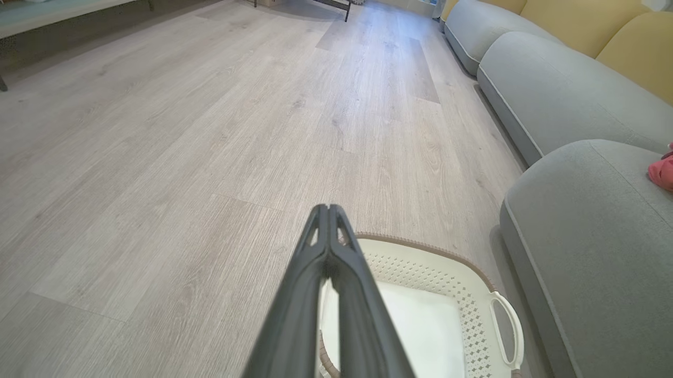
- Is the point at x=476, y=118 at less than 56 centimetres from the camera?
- nope
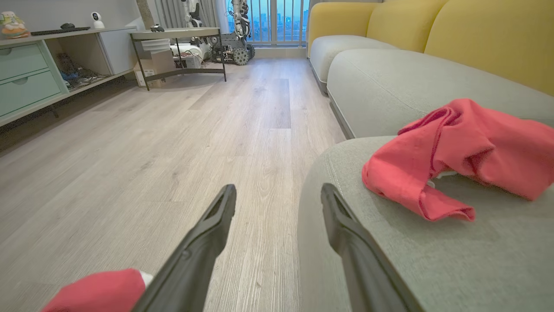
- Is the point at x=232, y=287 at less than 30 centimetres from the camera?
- nope
